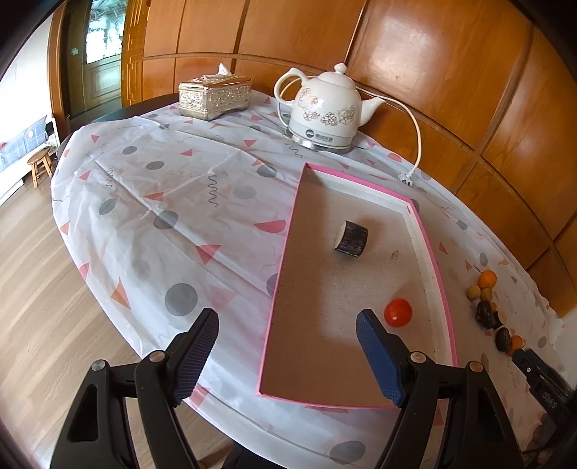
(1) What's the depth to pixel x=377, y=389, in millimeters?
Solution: 151 millimeters
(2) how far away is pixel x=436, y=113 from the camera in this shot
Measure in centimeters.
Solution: 34 centimeters
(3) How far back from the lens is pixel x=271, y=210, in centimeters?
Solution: 27 centimeters
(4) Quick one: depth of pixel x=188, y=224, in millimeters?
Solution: 222 millimeters
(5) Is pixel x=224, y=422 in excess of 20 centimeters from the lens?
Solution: no
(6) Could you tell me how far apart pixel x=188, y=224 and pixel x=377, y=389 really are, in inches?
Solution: 10 inches
